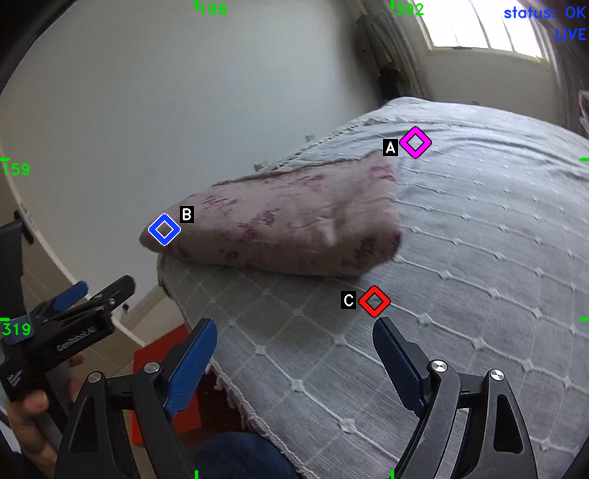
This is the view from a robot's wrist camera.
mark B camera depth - 460 millimetres
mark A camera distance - 587 millimetres
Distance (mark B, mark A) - 760 millimetres
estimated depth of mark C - 279 millimetres
